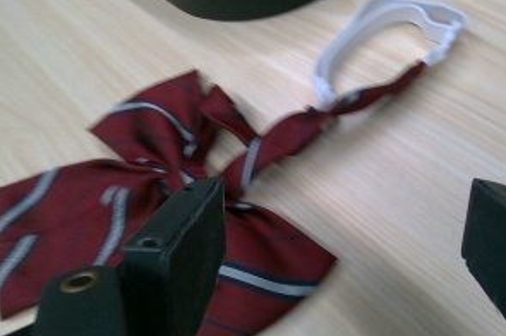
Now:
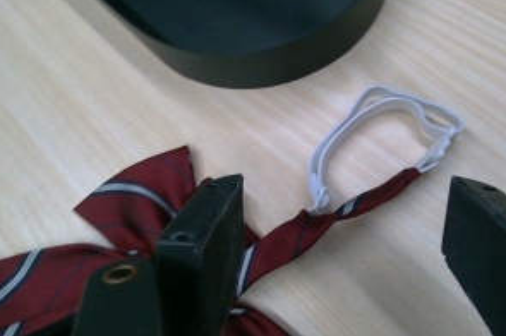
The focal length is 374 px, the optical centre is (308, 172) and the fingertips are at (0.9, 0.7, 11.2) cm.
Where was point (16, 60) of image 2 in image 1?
[41, 19]
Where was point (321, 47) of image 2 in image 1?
out of view
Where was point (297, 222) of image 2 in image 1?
[299, 118]
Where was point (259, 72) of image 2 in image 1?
[264, 0]
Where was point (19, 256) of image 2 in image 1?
[36, 177]
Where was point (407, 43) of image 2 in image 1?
out of view
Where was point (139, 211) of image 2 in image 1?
[151, 126]
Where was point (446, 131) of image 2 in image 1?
[450, 27]
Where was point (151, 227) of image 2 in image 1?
[163, 139]
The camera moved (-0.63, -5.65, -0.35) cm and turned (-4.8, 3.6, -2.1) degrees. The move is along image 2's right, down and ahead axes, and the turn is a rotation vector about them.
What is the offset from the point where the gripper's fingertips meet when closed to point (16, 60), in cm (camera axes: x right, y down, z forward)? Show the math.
Match in image 1: (41, 19)
Lens distortion: small
With the camera's turn undone = (41, 19) rotated by (4.8, -3.6, 2.1) degrees = (-2, -39)
Disparity in y = -39 - 60 = -99 px
Pixels from centre = -39 - 172 = -211 px
Depth = (focal length * move down - pixels from centre * move ahead) / disparity = (374 * (-5.65) - (-211) * (-0.35)) / (-99) = (-2113.1 - 73.85) / (-99) = -2186.95 / (-99) = 22.1 cm
Right of the camera ~ -17.5 cm
Down from the camera ~ -6.7 cm
Offset = (right, down, depth) - fingertips = (-17.5, -6.7, 22.1) - (0.9, 0.7, 11.2) = (-18.4, -7.4, 10.9) cm
Between the fingers? no
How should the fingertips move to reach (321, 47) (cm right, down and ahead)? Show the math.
Match in image 1: out of view, so can't triangulate
Depth ~ 17.9 cm
Right of the camera = (x - centre x) * depth / focal length = (321 - 308) * 17.9 / 374 = 0.6 cm
Down from the camera = (y - centre y) * depth / focal length = (47 - 172) * 17.9 / 374 = -6.0 cm
Offset = (right, down, depth) - fingertips = (0.6, -6.0, 17.9) - (0.9, 0.7, 11.2) = (-0.3, -6.7, 6.7) cm
Between the fingers? no
